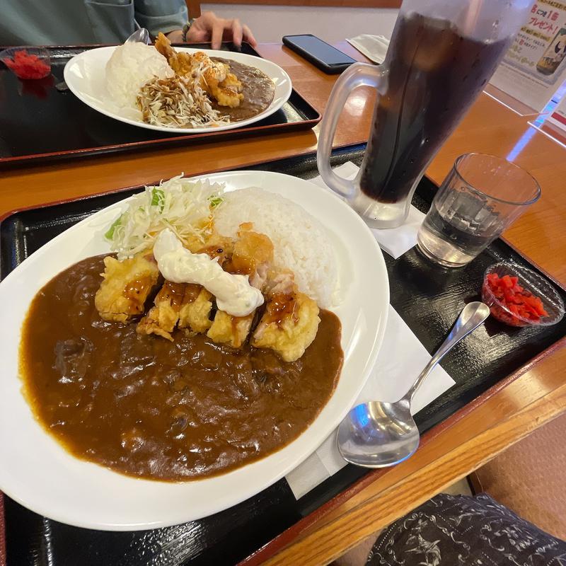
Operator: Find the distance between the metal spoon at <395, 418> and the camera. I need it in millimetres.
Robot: 272 mm.
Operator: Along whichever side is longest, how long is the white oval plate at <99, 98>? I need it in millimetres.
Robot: 275 mm.
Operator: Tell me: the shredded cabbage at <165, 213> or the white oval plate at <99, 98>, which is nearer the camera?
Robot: The shredded cabbage.
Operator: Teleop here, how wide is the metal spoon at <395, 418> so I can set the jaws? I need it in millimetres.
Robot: 40 mm.
